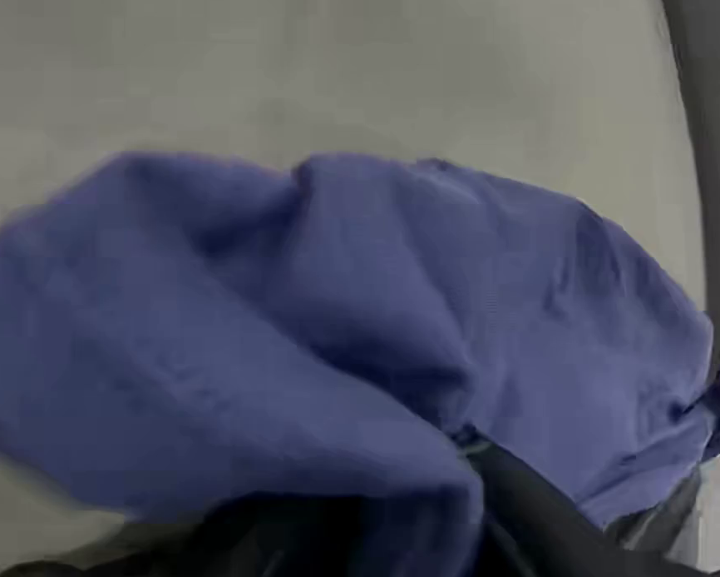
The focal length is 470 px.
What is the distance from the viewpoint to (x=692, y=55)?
0.86 meters

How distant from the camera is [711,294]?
0.85m

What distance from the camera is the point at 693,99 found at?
2.856ft

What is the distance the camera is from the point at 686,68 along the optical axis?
87.6cm

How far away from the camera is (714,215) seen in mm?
848
